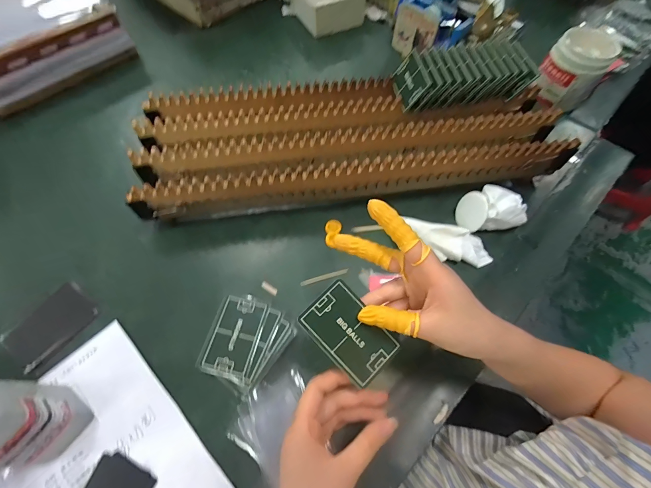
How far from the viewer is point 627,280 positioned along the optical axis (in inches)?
46.90

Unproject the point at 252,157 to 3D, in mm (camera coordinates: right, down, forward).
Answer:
(-98, -116, 414)

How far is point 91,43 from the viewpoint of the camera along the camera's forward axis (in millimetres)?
547

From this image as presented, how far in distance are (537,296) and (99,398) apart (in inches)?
50.54

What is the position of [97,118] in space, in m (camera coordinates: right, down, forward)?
(-0.385, -0.212, 0.519)

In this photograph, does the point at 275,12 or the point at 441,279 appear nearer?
the point at 441,279

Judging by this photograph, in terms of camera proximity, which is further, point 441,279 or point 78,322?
point 78,322

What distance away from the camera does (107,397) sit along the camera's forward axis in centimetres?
32.6

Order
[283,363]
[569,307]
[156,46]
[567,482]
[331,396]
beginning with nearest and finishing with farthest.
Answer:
[567,482], [331,396], [283,363], [156,46], [569,307]

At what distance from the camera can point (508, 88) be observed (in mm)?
435

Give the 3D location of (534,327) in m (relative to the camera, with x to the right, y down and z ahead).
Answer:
(0.715, 0.286, 1.053)

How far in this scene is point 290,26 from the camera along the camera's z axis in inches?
25.86

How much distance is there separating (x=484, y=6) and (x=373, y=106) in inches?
14.07

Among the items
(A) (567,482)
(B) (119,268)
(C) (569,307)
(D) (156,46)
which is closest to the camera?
(A) (567,482)

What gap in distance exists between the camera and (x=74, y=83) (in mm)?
570

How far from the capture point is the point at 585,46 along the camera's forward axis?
19.26 inches

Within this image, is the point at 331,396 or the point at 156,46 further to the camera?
the point at 156,46

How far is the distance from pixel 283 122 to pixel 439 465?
0.449m

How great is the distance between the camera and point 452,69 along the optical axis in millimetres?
419

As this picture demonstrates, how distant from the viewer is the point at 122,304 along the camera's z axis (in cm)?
37.3

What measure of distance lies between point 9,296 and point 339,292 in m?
0.410

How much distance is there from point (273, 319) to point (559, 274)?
1.228 metres

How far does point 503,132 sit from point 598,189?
200 millimetres
